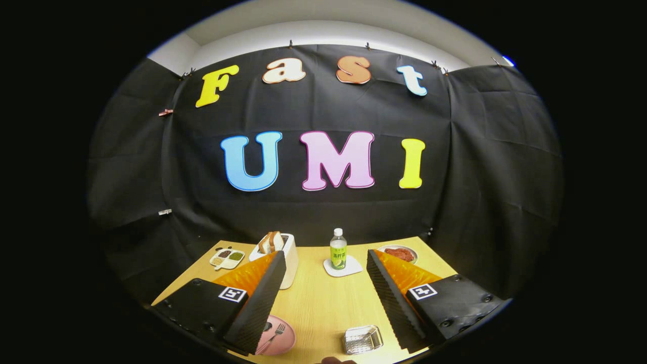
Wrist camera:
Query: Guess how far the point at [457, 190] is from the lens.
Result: 30 inches or so.
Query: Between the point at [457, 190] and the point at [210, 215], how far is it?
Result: I get 57 inches.
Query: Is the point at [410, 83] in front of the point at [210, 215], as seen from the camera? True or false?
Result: true
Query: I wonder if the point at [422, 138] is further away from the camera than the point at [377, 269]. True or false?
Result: true
